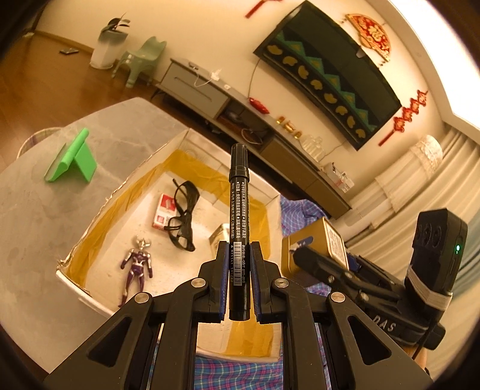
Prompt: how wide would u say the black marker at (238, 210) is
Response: 0.5 inches

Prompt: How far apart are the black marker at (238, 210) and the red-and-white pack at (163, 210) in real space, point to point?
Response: 8.6 inches

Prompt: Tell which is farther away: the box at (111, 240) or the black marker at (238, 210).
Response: the box

